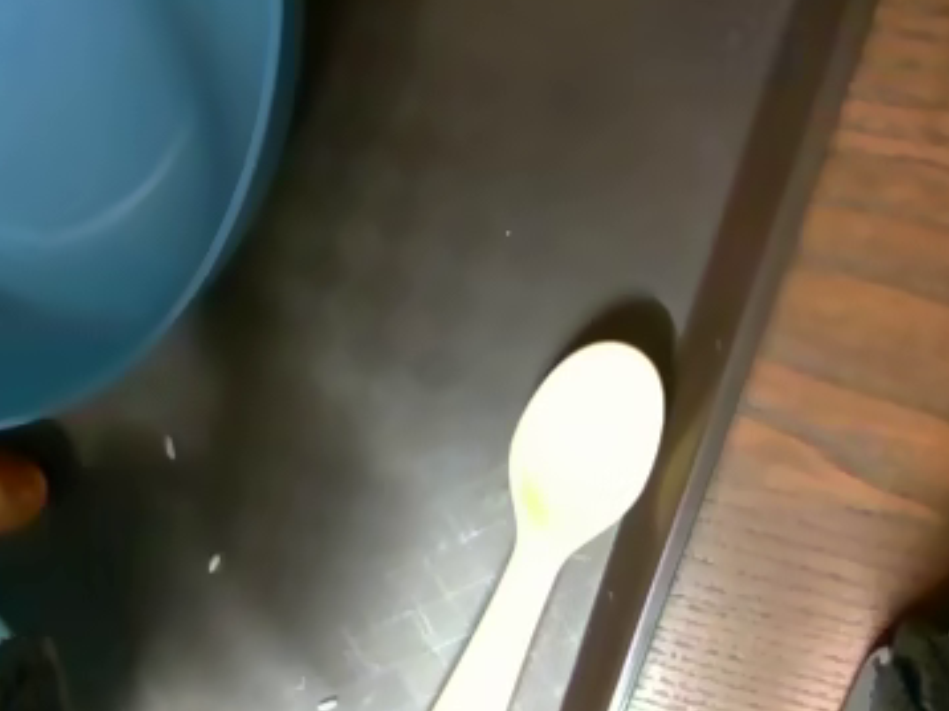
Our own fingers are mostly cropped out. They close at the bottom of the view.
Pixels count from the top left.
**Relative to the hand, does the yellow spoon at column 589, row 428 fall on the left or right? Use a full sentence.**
To grasp the yellow spoon at column 589, row 428, the jaws have to slide right.

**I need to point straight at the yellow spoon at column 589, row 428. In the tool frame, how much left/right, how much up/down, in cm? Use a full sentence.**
To center the yellow spoon at column 589, row 428 on the tool axis, the gripper moves 3.1 cm to the right and 2.2 cm down.

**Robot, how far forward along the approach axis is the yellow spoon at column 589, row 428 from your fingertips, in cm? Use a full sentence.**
The fingertips would come level with the yellow spoon at column 589, row 428 after a forward move of 11.0 cm.

